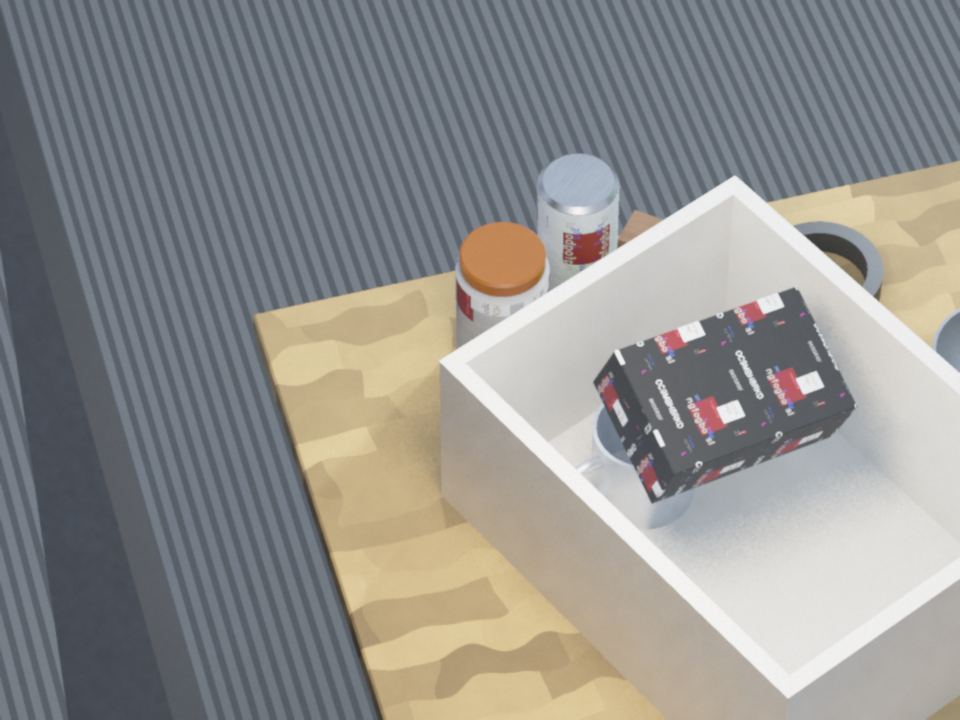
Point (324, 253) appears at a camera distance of 4.3 metres.
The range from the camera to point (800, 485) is 3.2 metres.
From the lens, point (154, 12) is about 4.5 metres away.
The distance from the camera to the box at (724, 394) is 3.1 metres.
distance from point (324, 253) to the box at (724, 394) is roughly 1.3 metres
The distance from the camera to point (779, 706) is 2.9 metres.
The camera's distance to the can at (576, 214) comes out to 3.3 metres.
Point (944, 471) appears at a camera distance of 3.2 metres.
